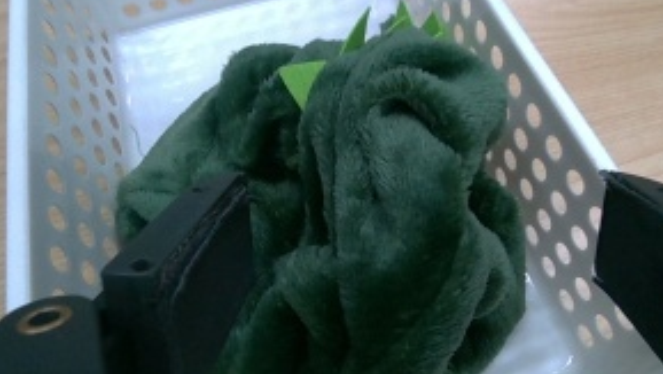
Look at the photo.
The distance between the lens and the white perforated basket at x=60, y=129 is 18.6 cm.
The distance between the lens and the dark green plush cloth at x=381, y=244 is 12.1 cm.
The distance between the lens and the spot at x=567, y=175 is 15.9 cm.
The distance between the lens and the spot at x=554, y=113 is 15.6 cm.
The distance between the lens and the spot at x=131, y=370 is 7.0 cm.
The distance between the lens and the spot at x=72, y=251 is 16.6 cm.
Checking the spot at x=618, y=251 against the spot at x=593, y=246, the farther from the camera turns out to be the spot at x=593, y=246.
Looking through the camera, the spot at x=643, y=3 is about 26.7 cm away.
